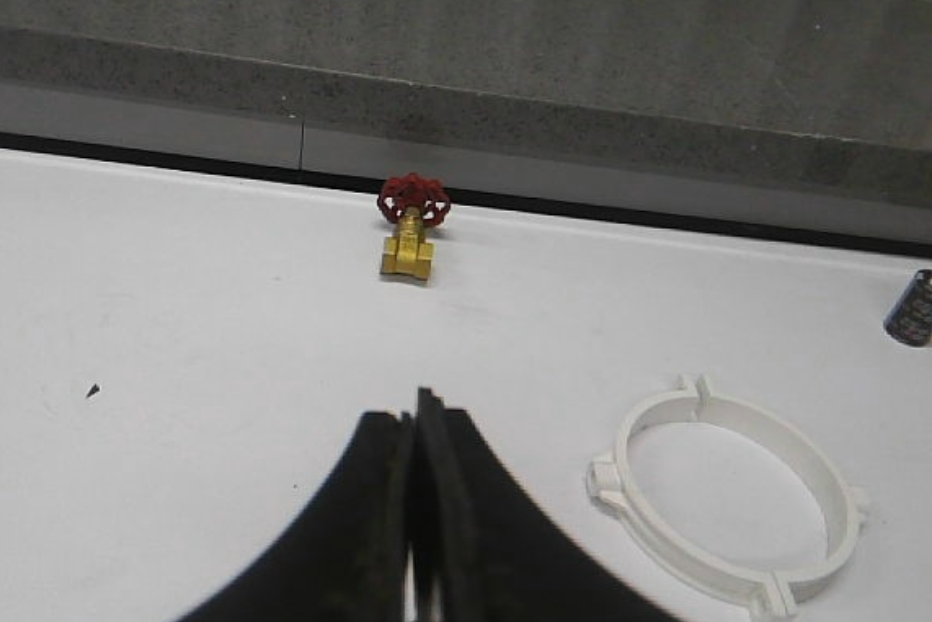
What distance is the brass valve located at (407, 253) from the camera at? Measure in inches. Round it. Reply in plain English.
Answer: The brass valve located at (407, 253) sits 21 inches from the camera.
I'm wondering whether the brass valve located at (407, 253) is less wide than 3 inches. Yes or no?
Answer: Yes.
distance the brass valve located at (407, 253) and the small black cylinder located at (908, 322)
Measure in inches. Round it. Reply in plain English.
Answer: The 3D distance between the brass valve located at (407, 253) and the small black cylinder located at (908, 322) comes to 13 inches.
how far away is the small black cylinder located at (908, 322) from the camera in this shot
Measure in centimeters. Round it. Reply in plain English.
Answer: The z-distance from the camera to the small black cylinder located at (908, 322) is 54 centimeters.
